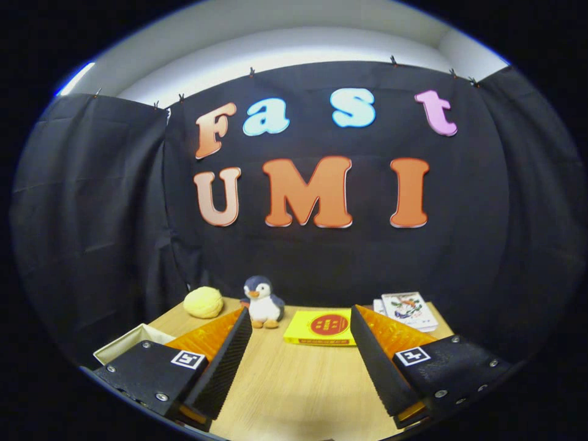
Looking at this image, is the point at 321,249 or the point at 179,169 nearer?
the point at 321,249

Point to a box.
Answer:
[128,344]

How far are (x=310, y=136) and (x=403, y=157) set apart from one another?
38.5 centimetres

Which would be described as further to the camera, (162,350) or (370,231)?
(370,231)

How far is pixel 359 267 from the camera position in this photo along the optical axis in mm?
764

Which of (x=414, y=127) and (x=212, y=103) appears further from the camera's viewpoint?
(x=212, y=103)

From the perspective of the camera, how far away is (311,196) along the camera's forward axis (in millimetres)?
794

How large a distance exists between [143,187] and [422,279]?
156.6cm

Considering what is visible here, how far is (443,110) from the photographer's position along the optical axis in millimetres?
559

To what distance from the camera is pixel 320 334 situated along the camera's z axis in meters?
0.513

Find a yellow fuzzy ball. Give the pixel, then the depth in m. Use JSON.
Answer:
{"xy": [203, 302], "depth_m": 0.659}

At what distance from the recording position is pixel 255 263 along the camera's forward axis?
36.54 inches

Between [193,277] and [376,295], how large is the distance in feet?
3.510

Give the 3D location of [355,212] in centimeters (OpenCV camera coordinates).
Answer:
(23.6, -3.5, 74.7)

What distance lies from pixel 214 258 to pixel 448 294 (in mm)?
1207

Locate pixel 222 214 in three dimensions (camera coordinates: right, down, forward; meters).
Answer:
(-0.355, -0.035, 0.958)

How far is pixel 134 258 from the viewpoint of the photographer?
2.887 ft

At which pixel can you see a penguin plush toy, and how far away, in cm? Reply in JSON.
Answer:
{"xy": [263, 302], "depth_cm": 65.4}

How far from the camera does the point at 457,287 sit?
621mm

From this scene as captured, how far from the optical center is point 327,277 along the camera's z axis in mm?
813

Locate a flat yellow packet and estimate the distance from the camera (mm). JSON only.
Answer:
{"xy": [321, 327], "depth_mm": 550}

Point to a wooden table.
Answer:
(293, 380)
